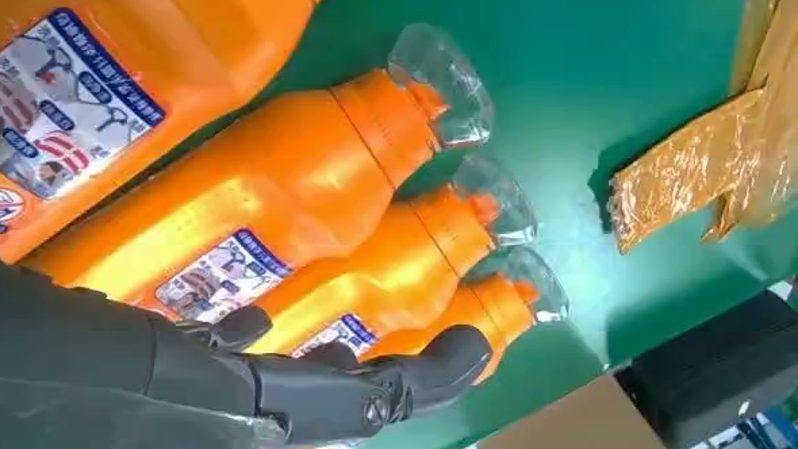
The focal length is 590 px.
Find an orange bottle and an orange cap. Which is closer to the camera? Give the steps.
Orange bottle: at (129, 15), depth ≈ 17.0 cm
Orange cap: at (391, 114), depth ≈ 25.4 cm
Depths: 17.0 < 25.4
Closer to the camera: orange bottle
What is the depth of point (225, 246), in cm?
25.0
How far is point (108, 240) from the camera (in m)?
0.245
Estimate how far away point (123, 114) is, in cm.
18.8
